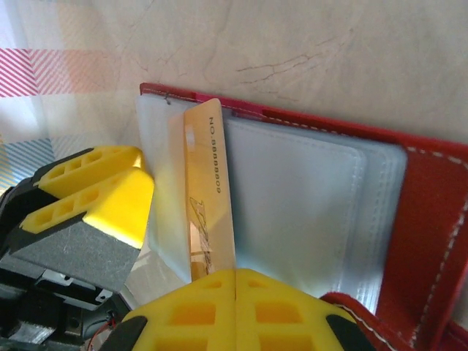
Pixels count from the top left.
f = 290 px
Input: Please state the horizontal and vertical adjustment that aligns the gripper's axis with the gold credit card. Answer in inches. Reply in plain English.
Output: Needs 0.4 inches left and 0.9 inches up to point at the gold credit card.
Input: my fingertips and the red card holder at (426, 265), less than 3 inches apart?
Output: Yes.
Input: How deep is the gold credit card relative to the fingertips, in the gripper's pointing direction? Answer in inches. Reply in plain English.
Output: Estimated 1.1 inches.
